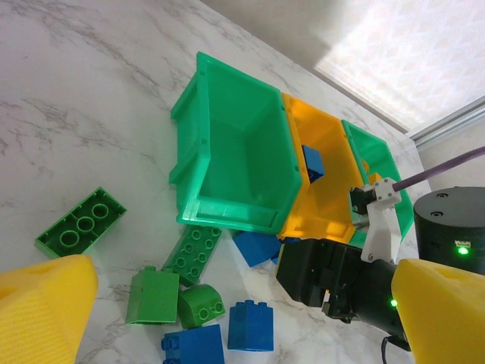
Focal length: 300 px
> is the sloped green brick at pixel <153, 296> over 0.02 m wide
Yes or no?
yes
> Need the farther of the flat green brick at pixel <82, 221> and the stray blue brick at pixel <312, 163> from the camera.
stray blue brick
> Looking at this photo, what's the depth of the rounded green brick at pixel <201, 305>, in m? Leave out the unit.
0.257
